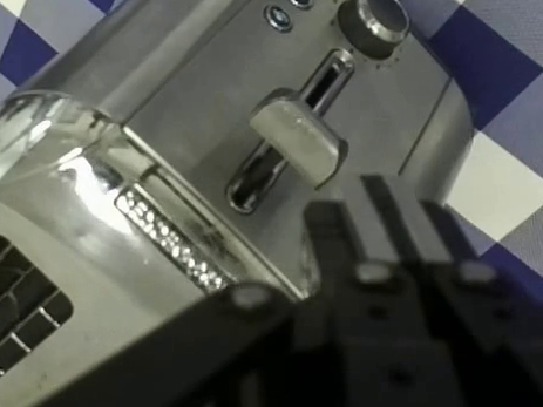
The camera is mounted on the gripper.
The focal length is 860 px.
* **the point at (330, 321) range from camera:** 125 millimeters
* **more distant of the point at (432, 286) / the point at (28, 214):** the point at (28, 214)
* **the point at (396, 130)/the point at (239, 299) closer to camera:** the point at (239, 299)
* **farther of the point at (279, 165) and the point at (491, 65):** the point at (491, 65)
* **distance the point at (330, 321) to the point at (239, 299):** 14 millimeters
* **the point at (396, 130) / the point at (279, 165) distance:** 70 millimeters
